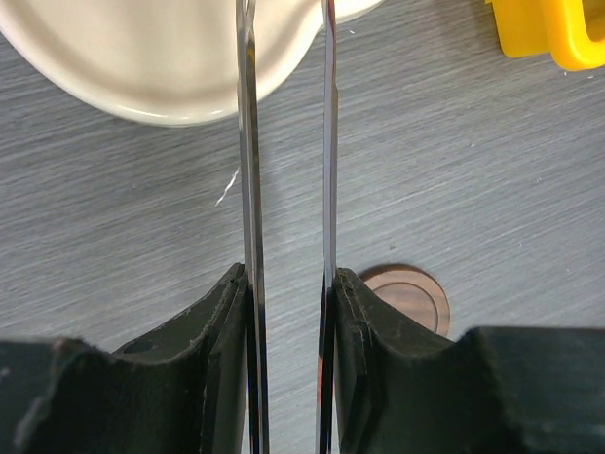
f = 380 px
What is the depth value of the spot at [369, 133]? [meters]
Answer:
The spot at [369, 133] sits about 0.233 m away.
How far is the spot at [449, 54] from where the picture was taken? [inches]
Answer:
The spot at [449, 54] sits about 9.2 in away.
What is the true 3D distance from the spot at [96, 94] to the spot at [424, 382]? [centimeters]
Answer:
Looks like 19.5 cm.
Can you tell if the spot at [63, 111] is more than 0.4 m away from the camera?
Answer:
no
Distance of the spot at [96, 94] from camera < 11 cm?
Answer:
no
